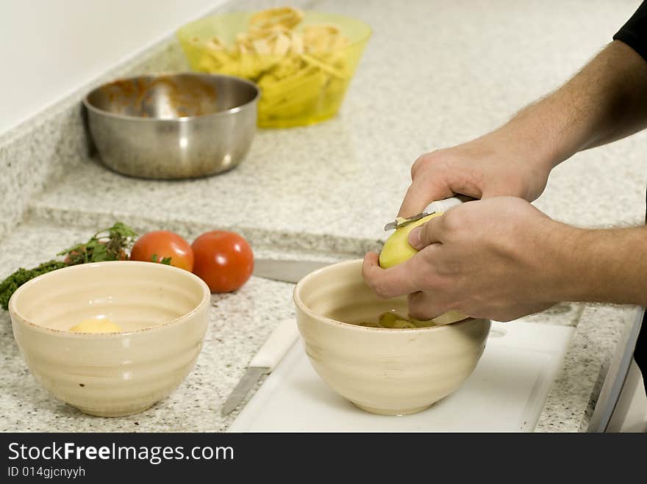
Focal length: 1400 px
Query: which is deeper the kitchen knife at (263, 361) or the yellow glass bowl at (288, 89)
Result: The yellow glass bowl.
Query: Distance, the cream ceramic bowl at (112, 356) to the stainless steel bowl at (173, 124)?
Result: Roughly 523 millimetres.
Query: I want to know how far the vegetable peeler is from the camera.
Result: Roughly 1128 millimetres.
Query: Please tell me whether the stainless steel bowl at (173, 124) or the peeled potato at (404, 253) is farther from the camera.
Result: The stainless steel bowl.
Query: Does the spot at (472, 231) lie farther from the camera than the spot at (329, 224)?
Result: No.
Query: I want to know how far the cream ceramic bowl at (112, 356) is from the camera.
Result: Roughly 1031 millimetres.
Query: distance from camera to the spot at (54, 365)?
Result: Roughly 1038 millimetres.
